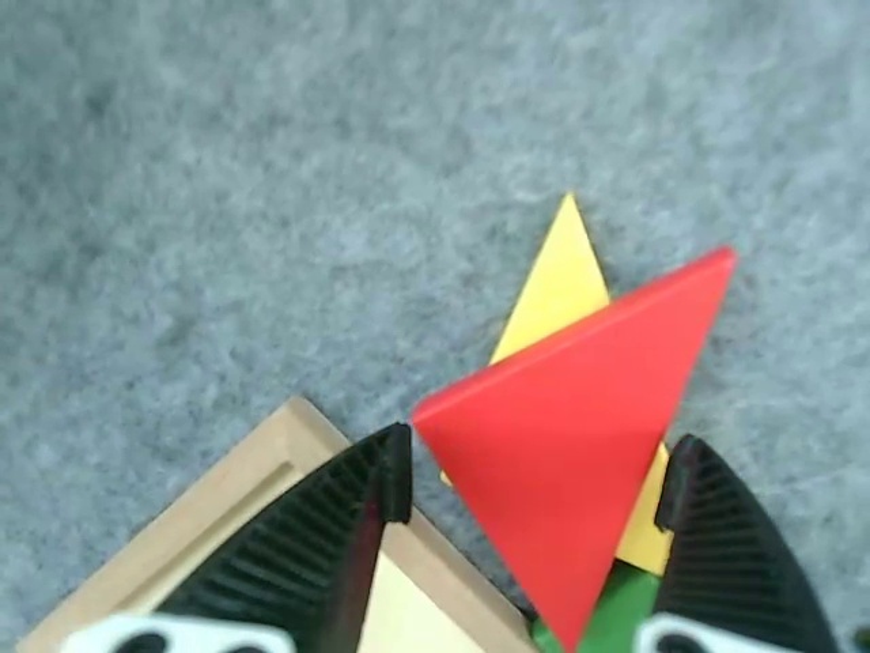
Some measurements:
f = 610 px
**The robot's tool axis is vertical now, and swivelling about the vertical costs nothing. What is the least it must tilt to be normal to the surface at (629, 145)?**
0 degrees

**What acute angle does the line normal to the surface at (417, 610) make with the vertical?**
1 degree

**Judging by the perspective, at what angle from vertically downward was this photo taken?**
21 degrees

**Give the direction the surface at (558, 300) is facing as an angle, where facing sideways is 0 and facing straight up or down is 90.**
87 degrees

